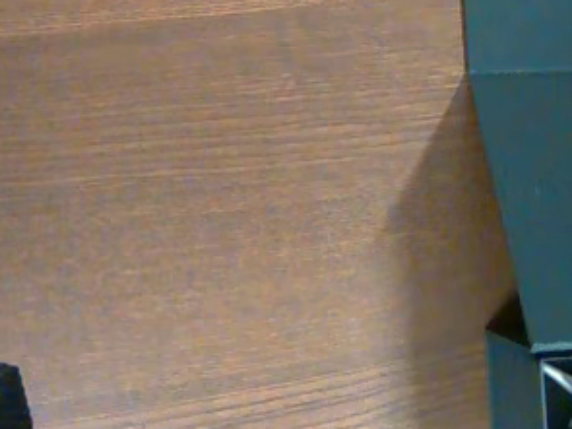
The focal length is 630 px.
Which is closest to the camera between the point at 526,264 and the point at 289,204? The point at 526,264.
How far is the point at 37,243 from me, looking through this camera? 16.2 inches.
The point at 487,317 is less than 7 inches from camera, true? No.
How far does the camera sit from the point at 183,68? 16.3 inches.
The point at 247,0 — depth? 16.3 inches.
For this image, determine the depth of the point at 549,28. 16.1 inches.
